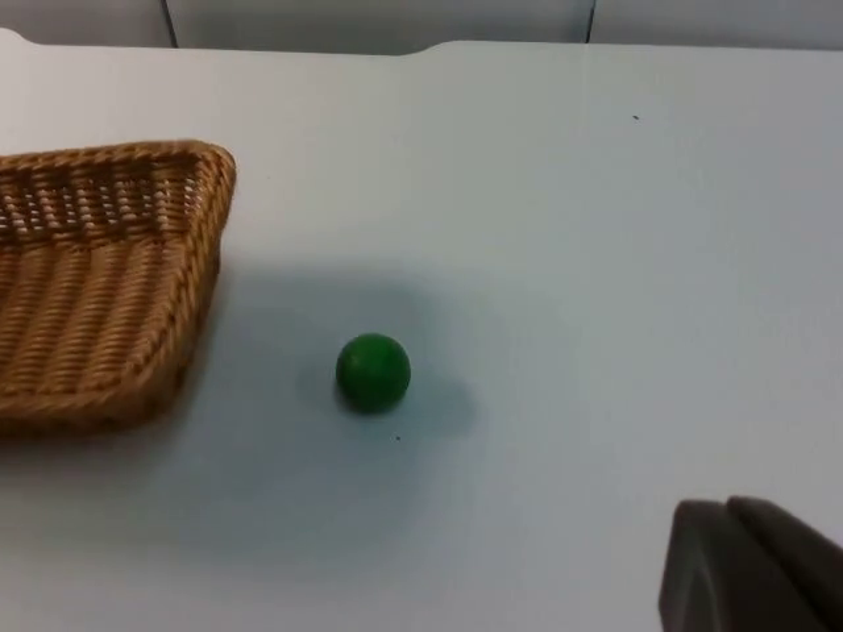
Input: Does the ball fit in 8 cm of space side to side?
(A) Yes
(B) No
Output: (A) Yes
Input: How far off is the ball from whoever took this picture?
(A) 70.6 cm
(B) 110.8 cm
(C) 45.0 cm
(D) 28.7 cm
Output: (C) 45.0 cm
